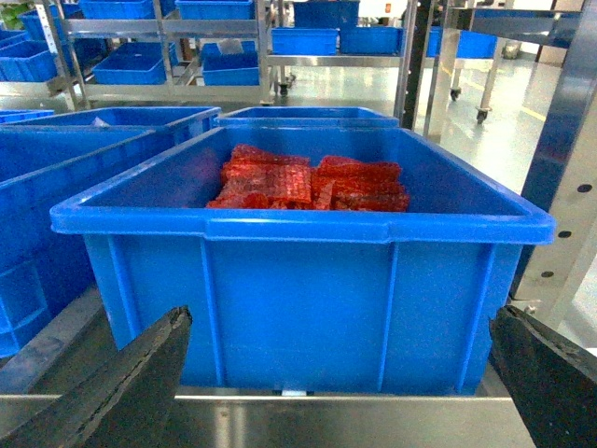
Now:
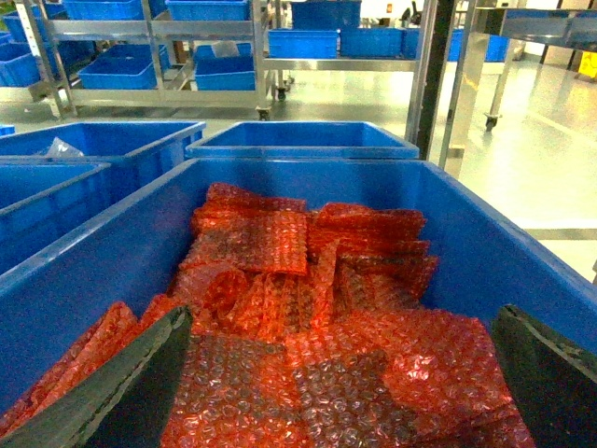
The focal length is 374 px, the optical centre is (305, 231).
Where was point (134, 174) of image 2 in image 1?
[170, 140]
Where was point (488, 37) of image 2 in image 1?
[459, 32]
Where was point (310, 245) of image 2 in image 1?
[313, 186]
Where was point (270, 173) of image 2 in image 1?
[281, 138]
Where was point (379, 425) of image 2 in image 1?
hidden
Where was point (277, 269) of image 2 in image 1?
[289, 197]
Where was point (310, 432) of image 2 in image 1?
hidden
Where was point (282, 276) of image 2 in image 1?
[293, 204]
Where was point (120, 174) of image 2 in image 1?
[159, 140]
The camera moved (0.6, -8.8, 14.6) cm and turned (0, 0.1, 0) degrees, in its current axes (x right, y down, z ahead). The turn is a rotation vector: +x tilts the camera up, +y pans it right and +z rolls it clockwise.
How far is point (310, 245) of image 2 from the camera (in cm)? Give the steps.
Match in image 1: (313, 186)
Lens distortion: small
Without the rotation = (313, 186) rotated by (0, -0.1, 0) degrees = (312, 186)
Disparity in y = 186 - 245 = -59 px
Pixels from centre = 186 - 231 = -45 px
Depth = (focal length · move down - pixels from centre · move ahead) / disparity = (374 · (-8.8) - (-45) · 14.6) / (-59) = (-3291.2 - (-657)) / (-59) = -2634.2 / (-59) = 44.6 cm
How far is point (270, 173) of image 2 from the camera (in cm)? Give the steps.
Match in image 1: (281, 138)
Lens distortion: small
Without the rotation = (281, 138) rotated by (0, -0.1, 0) degrees = (280, 138)
Disparity in y = 138 - 173 = -35 px
Pixels from centre = 138 - 231 = -93 px
Depth = (focal length · move down - pixels from centre · move ahead) / disparity = (374 · (-8.8) - (-93) · 14.6) / (-35) = (-3291.2 - (-1357.8)) / (-35) = -1933.4 / (-35) = 55.2 cm
